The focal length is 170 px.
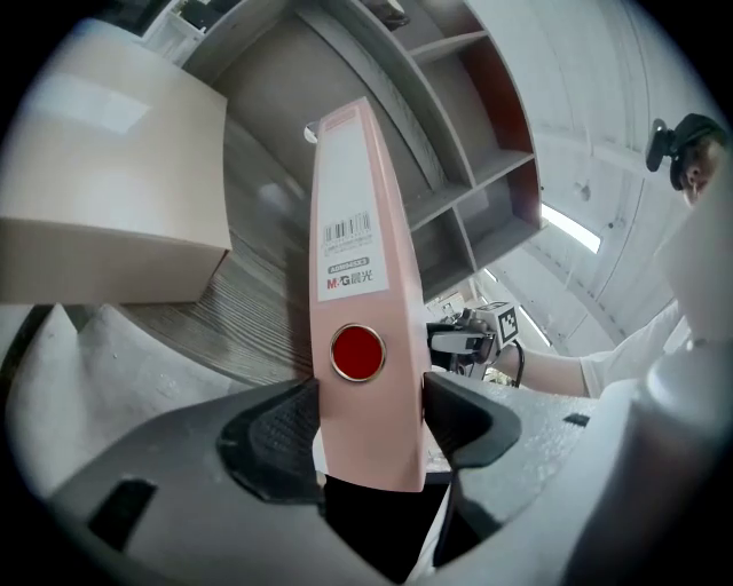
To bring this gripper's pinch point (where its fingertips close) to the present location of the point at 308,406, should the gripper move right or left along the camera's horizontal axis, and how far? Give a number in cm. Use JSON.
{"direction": "left", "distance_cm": 3.7}

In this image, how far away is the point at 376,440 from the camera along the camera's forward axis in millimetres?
72

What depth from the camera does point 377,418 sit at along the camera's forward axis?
74mm

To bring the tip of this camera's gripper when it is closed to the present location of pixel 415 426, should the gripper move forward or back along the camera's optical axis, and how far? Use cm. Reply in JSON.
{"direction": "back", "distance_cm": 4.1}

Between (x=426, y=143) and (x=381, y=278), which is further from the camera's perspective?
(x=426, y=143)

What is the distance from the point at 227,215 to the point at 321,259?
0.144 m

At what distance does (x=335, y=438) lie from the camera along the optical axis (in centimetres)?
7.6

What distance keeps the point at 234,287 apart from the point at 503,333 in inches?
14.30

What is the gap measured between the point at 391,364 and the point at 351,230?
76 mm

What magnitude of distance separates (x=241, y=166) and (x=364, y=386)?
1.126ft

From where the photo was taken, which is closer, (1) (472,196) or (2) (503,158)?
(2) (503,158)

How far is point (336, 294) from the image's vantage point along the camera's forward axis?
0.307 ft

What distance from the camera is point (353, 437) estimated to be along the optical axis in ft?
0.244

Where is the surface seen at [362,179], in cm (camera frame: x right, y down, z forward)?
(-0.4, -7.1, 10.0)

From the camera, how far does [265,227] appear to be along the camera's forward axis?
19.3 cm

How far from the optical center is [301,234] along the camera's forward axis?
0.893 ft

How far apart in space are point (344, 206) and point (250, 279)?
0.354 ft

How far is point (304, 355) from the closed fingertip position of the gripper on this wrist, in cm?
7.7

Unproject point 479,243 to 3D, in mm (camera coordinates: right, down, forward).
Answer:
(392, -168, 545)

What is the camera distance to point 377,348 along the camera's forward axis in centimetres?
8.0

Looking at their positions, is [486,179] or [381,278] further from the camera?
[486,179]

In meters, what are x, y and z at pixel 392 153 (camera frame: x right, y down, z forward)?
(0.058, -0.346, 0.369)

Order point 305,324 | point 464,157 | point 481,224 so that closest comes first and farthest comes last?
point 305,324
point 464,157
point 481,224

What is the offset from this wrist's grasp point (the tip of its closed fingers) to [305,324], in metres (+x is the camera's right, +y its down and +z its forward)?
(-0.074, -0.018, 0.061)

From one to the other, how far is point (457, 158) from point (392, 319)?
0.407 metres

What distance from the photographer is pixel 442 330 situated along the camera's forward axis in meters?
0.331

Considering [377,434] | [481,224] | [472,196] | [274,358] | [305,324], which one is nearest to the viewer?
[377,434]
